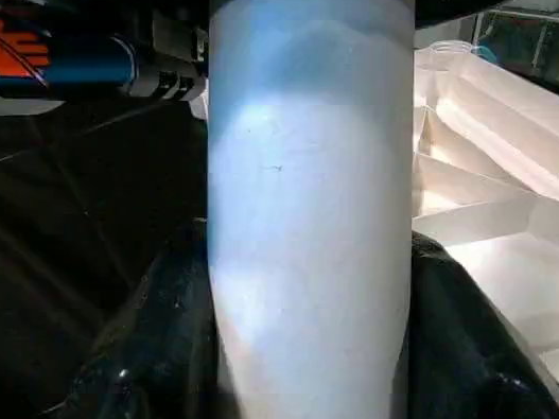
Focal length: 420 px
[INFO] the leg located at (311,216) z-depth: 71 mm
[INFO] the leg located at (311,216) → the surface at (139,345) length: 34 mm
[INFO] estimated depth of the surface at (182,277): 76 mm
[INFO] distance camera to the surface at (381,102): 74 mm
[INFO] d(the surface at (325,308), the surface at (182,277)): 26 mm
